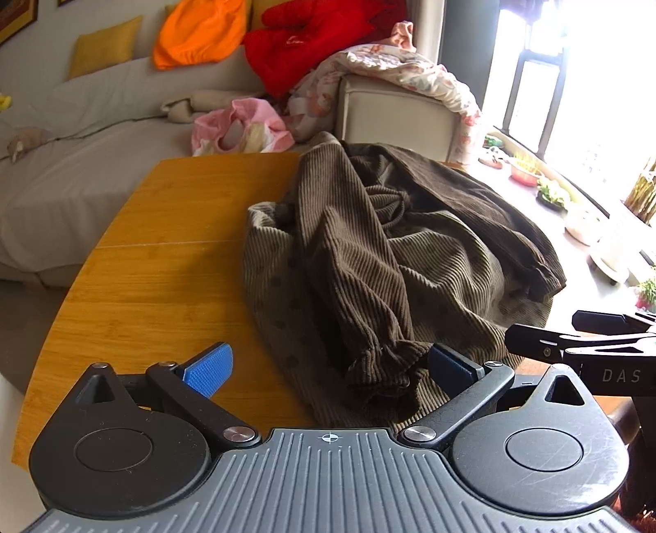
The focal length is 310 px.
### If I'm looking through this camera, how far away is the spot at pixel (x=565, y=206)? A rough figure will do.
Depth: 1656 mm.

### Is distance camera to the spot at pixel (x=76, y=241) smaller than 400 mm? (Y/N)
N.

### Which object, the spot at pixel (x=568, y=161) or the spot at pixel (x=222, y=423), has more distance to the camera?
Probably the spot at pixel (x=568, y=161).

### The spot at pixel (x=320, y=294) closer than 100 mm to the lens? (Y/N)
N.

